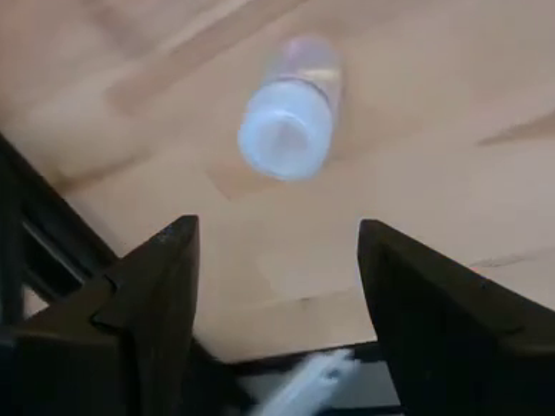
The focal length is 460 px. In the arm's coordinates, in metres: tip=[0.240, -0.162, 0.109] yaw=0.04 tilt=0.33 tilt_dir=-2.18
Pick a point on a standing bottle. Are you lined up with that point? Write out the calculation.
Standing bottle: pixel (286, 123)
Spot straight below the gripper: (309, 122)
Offset right in the picture: about -0.008 m
Offset up in the picture: about -0.001 m
Picture right, in the arm's axes = (cos(yaw), sin(yaw)) = (cos(0.04), sin(0.04)) = (0.999, 0.040)
Picture up, in the arm's axes = (-sin(yaw), cos(yaw)) = (-0.040, 0.999)
Move = offset right * picture right + offset up * picture up = -0.008 * (0.999, 0.040) + (-0.001) * (-0.040, 0.999) = (-0.008, -0.001) m
Goal = tip + move = (0.240, -0.162) + (-0.008, -0.001) = (0.232, -0.163) m
Distance to move = sqrt((-0.008)^2 + (-0.001)^2) = 0.008 m
Lined up (within 0.02 m)? 0.008 < 0.02, so yes
